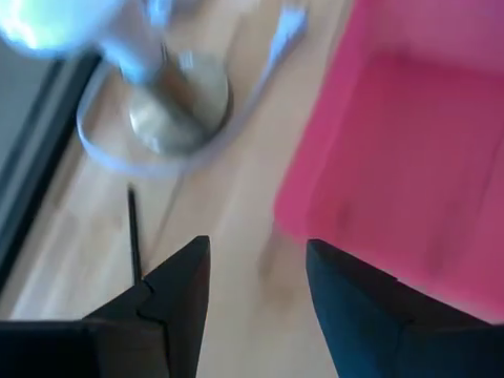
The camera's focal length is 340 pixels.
Is the white ball-topped lamp on the gripper's right or left side? Answer: left
How far does the TCP still need to travel forward to reach the level of the white ball-topped lamp? Answer: ~79 millimetres
Checking: how far is the pink tray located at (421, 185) from my camera right now? Answer: ~248 millimetres
on the wrist cam picture how far up or down is the white ball-topped lamp from where the fingers aim Answer: 74 millimetres up
How far left/right must the TCP travel to sit in line with the pink tray? Answer: 131 millimetres to the right
